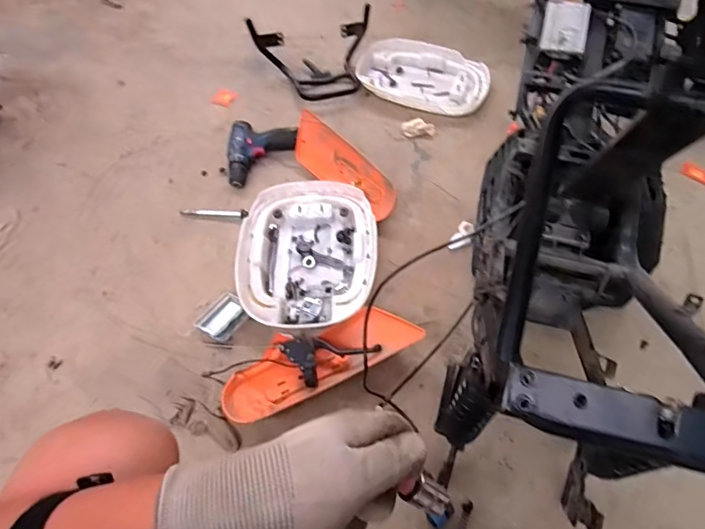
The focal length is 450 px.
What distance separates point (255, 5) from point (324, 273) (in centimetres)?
119.1

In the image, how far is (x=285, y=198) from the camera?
1049 mm

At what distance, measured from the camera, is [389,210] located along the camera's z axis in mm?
983

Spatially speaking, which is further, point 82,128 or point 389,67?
point 389,67

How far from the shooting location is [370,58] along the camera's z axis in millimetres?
1370

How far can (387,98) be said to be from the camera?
1.276m

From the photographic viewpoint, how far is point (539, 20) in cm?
73.6

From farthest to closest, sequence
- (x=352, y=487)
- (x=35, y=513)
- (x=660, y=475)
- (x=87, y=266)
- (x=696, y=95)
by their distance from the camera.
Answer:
(x=87, y=266)
(x=660, y=475)
(x=696, y=95)
(x=35, y=513)
(x=352, y=487)

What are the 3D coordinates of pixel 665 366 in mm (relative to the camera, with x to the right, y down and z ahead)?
(586, 192, 792)

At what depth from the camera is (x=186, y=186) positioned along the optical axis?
111.2 cm

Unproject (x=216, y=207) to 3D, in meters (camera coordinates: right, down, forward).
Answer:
(-0.302, -0.130, 1.059)

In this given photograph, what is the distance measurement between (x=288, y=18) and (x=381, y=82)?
1.625ft

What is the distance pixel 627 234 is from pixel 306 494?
0.623 metres

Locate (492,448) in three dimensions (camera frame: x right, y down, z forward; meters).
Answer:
(0.229, 0.298, 0.713)

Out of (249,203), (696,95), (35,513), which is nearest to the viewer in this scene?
(35,513)

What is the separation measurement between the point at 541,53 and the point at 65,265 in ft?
3.225

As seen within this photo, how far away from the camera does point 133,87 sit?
1.356 meters

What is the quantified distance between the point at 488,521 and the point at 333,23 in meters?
1.528

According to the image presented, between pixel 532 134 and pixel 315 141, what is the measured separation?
0.562m

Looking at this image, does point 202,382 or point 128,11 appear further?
point 128,11

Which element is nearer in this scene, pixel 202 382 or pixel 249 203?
pixel 202 382

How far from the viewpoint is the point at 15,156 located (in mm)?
1182

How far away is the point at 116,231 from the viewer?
102.4 cm
